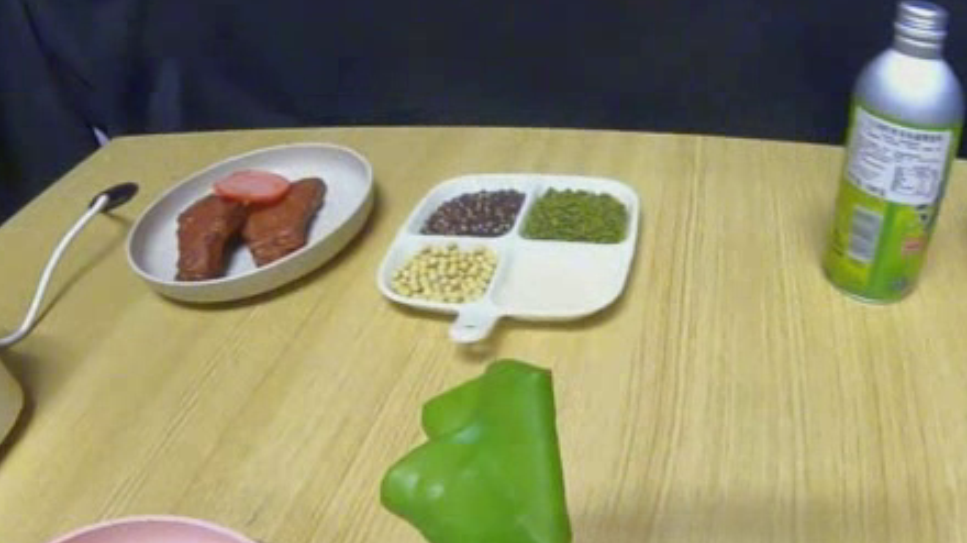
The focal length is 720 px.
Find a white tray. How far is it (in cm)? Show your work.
Location: (559, 278)
Opposite edges: (380, 263), (634, 252)
Size in pixels = sqrt((634 - 380)^2 + (263 - 252)^2) = 254 px
Physical size: about 16.6 cm
Depth = focal length * physical size / size in pixels = 720 * 16.6 / 254 = 47.1 cm
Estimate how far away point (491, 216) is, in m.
0.50
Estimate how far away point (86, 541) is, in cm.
26.9
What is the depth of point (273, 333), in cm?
44.0
